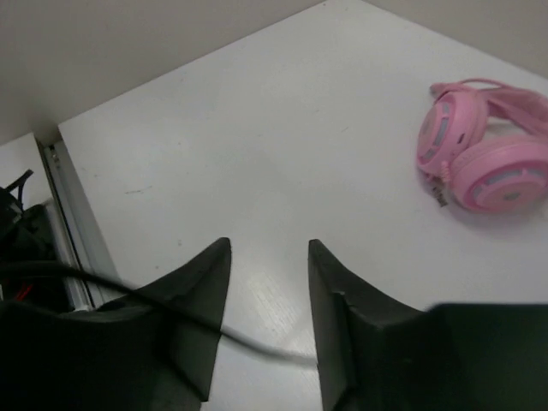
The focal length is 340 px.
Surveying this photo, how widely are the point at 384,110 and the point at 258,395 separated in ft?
1.428

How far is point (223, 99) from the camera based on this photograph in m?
0.600

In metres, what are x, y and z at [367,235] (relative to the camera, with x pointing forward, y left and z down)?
(0.406, -0.104, 0.039)

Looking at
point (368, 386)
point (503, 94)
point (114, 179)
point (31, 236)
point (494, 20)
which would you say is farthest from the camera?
point (494, 20)

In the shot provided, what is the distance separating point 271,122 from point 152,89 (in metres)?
0.271

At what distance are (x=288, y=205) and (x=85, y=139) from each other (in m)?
0.398

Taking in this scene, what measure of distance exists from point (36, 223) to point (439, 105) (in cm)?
55.8

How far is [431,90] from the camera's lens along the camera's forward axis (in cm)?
54.5

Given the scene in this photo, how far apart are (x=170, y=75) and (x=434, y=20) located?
52.8 centimetres

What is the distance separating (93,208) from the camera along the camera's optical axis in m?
0.486

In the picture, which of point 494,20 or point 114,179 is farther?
point 494,20

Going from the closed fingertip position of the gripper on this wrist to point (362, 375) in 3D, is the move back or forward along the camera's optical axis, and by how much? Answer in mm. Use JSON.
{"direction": "back", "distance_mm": 91}

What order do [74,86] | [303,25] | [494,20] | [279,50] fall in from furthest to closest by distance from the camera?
[303,25] > [279,50] > [74,86] > [494,20]

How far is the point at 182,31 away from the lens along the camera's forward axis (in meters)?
0.655

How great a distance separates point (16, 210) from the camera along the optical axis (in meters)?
0.365

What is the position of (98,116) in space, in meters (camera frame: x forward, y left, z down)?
(0.619, 0.339, -0.160)

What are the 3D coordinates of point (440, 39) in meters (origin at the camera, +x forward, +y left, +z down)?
(0.634, -0.303, -0.311)

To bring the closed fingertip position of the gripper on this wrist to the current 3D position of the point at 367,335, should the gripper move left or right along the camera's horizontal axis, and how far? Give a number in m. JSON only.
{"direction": "right", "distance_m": 0.018}

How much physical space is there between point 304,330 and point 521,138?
0.964 feet

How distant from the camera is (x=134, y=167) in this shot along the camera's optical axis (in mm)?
527

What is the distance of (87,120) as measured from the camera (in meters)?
0.618

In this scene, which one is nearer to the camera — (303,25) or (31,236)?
(31,236)

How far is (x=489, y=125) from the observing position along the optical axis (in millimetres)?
490

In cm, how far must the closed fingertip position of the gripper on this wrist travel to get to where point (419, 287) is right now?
27.1

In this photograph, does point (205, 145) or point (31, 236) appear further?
point (205, 145)

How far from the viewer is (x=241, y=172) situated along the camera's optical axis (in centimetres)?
49.1

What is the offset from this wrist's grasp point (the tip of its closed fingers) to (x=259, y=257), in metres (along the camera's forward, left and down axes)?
(0.257, 0.021, 0.046)
